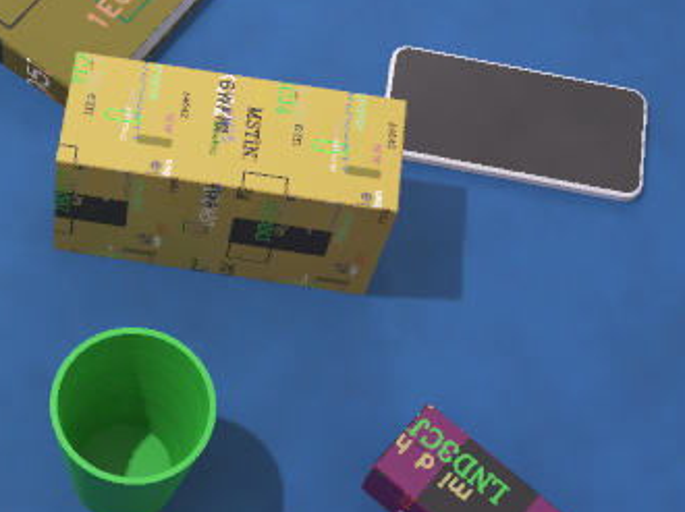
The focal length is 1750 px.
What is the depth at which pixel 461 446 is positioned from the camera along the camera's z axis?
868mm

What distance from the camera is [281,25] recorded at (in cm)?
100.0

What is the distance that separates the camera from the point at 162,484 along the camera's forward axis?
2.576 feet

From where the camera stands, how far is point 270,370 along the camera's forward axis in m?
0.908

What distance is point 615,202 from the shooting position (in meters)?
0.983

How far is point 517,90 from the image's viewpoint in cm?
99.6

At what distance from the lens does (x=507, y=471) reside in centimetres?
86.6
